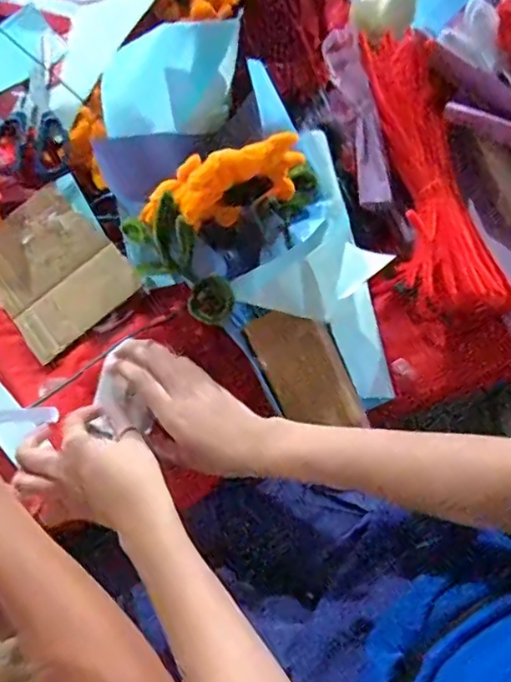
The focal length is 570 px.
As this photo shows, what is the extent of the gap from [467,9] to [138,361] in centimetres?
44.8

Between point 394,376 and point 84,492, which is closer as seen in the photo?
point 84,492

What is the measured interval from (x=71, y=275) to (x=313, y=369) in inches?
10.45

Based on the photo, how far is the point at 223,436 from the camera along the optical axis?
0.431 metres

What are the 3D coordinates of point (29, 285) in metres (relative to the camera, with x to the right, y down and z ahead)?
(-0.225, -0.055, 0.581)

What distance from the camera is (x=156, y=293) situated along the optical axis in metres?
0.572

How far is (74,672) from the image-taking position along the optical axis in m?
0.310

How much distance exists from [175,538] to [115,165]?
36.4 centimetres

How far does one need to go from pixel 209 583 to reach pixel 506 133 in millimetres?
472

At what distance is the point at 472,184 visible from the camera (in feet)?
1.862

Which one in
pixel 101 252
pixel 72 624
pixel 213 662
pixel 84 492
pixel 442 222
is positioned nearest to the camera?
pixel 72 624

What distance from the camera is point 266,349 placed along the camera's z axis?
1.624 feet

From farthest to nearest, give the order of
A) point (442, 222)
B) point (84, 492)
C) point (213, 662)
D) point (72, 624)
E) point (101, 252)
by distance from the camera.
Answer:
point (101, 252) → point (442, 222) → point (84, 492) → point (213, 662) → point (72, 624)

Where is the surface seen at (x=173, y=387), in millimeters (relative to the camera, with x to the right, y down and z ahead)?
(-66, 38, 460)

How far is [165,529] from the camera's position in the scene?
40.0 centimetres

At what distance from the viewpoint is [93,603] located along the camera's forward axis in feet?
1.098

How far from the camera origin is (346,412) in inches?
18.98

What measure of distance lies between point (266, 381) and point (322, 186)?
20.3cm

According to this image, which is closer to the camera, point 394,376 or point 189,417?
point 189,417

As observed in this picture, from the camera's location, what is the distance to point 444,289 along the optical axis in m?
0.498

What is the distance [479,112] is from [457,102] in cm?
2.3

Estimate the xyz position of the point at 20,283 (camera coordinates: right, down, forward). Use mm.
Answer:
(-234, -57, 582)
